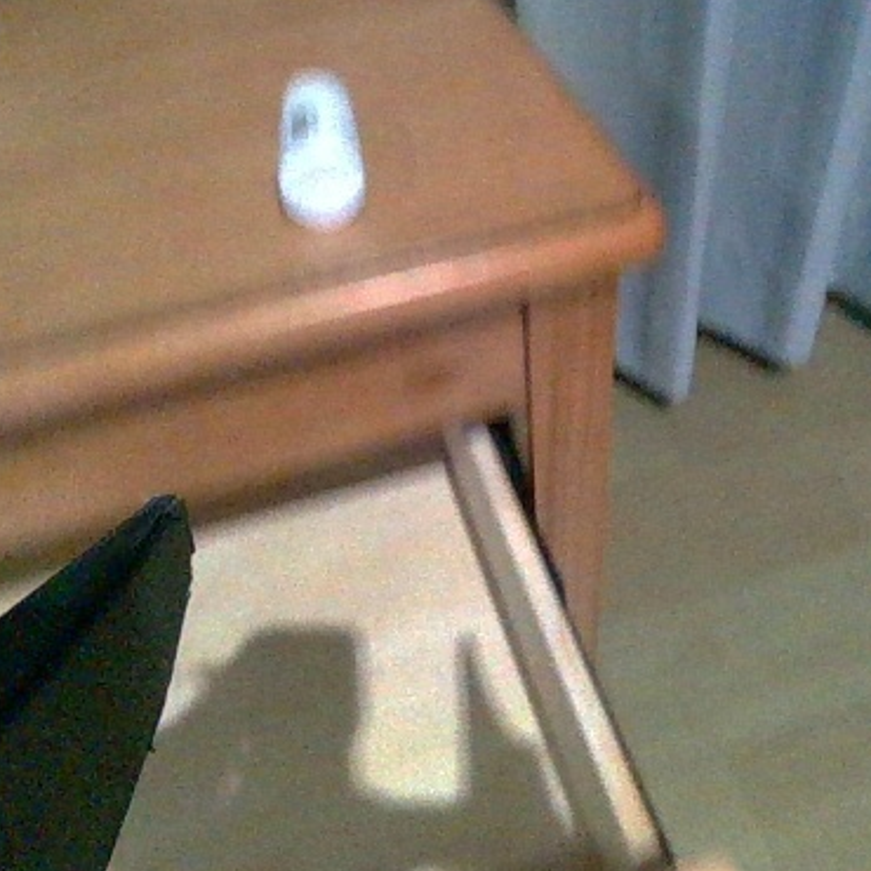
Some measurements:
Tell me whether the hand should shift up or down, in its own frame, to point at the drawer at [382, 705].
Shift down.
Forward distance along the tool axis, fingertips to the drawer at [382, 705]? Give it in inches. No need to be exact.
The drawer at [382, 705]: 8 inches.
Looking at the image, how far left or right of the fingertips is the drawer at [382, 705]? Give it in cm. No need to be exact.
Maybe 6 centimetres left.
